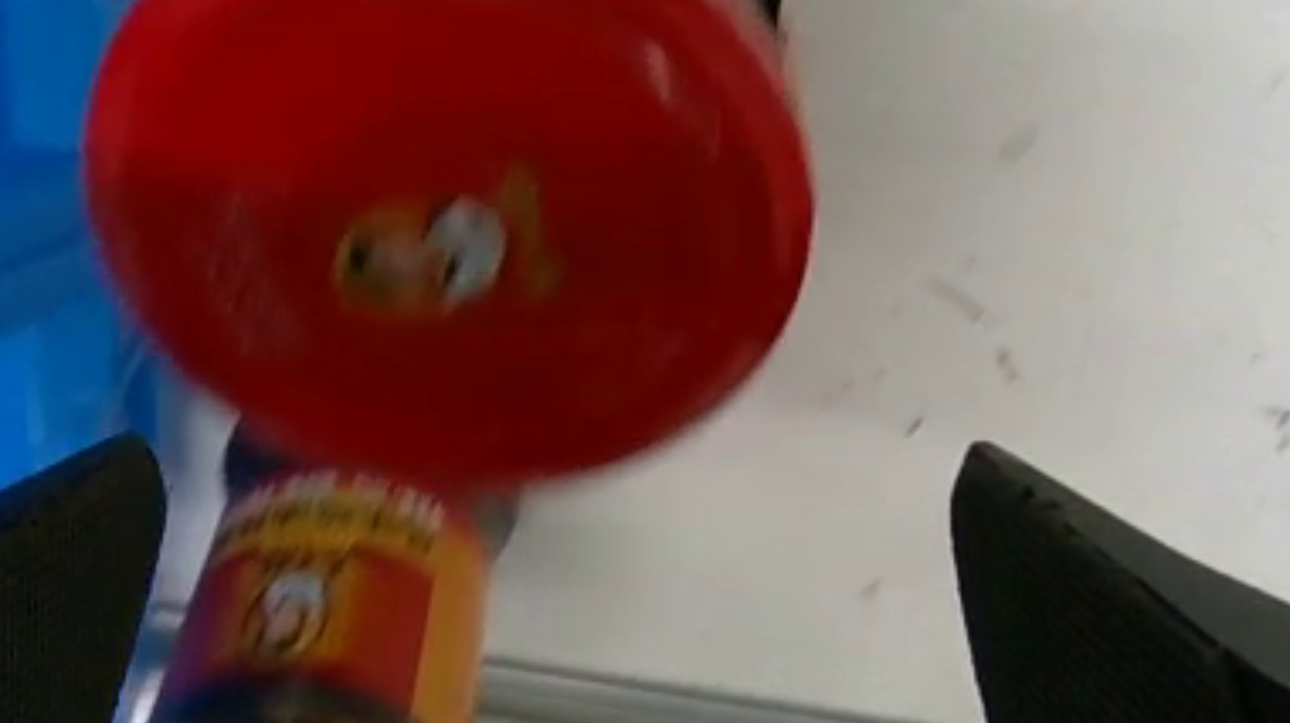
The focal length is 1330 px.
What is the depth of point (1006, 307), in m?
0.288
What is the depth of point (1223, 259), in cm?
27.9
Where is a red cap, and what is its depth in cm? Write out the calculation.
Location: (453, 174)
Edges: (89, 164), (806, 164)
Apparent size = 806 - 89 = 717 px
Physical size ≈ 6.2 cm
Distance from the camera = focal length · physical size / apparent size = 1330 · 6.2 / 717 = 11.5 cm
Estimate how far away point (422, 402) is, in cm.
13.0
